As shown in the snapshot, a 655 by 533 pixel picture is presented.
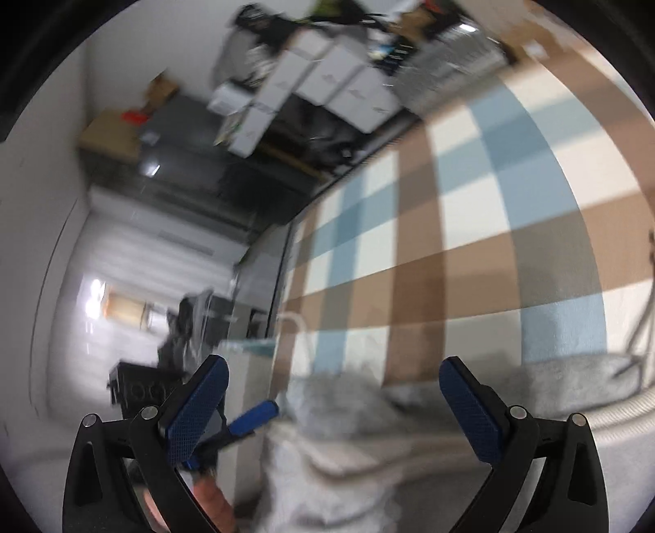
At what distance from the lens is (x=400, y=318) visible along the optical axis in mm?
215

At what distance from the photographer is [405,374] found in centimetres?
19.2

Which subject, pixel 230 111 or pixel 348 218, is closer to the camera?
pixel 348 218

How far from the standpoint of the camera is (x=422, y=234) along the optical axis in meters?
0.223

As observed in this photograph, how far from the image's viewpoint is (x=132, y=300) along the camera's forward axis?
2.359 m

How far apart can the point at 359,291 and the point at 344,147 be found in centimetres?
132.0

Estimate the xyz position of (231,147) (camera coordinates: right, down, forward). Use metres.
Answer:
(-0.621, -0.817, 1.253)

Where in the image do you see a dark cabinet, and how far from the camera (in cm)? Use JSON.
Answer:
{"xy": [184, 164], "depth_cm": 139.0}

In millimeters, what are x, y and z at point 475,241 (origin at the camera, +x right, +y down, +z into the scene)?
(107, -33, 172)

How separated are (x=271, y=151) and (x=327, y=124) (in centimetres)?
42.6

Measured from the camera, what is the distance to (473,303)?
0.526 feet

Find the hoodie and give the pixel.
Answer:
(368, 431)

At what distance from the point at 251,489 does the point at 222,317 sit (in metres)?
1.348

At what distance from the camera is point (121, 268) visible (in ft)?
7.409

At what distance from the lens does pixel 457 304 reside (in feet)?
0.565

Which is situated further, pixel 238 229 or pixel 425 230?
pixel 238 229

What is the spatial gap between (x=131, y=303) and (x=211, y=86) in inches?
101.52

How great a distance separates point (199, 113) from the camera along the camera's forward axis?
1275 millimetres
